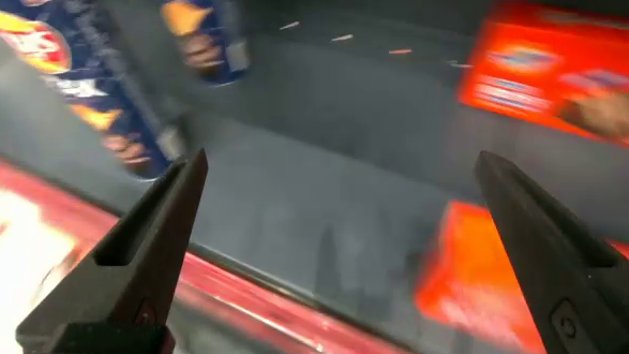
Question: how far is it the surface at column 21, row 256 to the surface at column 354, row 295
Measure in m. Round it. Reply in plain English.
Answer: They're about 0.30 m apart.

Question: Please report the distance between the lens and the surface at column 60, row 122. Measure in m. Round it. Reply in plain English.
Answer: The surface at column 60, row 122 sits about 0.40 m away.

Question: Guess how far the surface at column 406, row 30 is from the lens. Measure in m. Round it. Reply in plain English.
Answer: About 0.42 m from the camera.

Question: Looking at this photo, what's the depth of the surface at column 270, row 138? Measure in m. Round it. Reply in plain English.
Answer: About 0.36 m.

